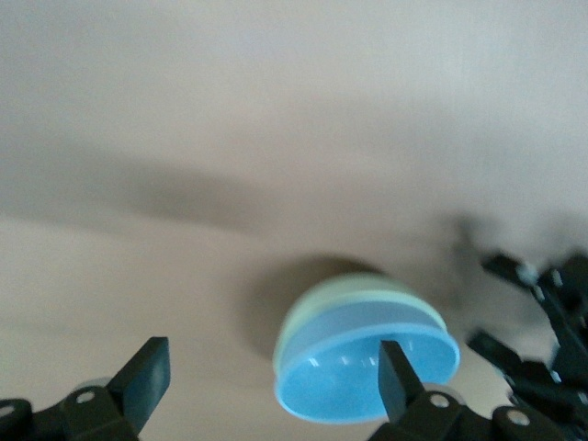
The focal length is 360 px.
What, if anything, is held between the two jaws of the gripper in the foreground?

Nothing; the jaws are apart.

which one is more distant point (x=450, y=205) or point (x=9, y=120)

point (x=450, y=205)

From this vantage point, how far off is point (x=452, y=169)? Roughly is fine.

10 inches

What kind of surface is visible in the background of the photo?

It is a plain, pale surface with soft shadows on it.

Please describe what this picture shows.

The picture shows a blue bowl stacked with a pale green one against a plain, pale surface, with black gripper jaws in the foreground and other black mechanical parts at the right.

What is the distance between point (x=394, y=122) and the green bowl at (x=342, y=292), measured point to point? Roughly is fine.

5 inches

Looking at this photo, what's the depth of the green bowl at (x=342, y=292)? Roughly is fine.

10 inches

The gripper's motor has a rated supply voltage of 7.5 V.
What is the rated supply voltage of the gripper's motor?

The rated supply voltage of the gripper's motor is 7.5 V.

